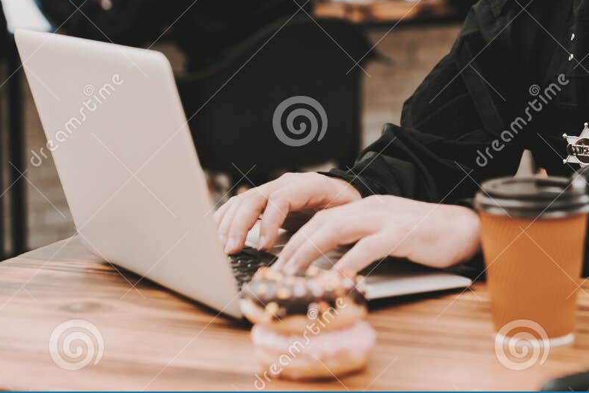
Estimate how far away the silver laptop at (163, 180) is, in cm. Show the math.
Edges: (15, 32), (380, 300)
Physical size: about 38.6 cm
Apparent size = sqrt((380 - 15)^2 + (300 - 32)^2) = 453 px
Focal length: about 1180 px
Depth = focal length * physical size / apparent size = 1180 * 38.6 / 453 = 100.5 cm
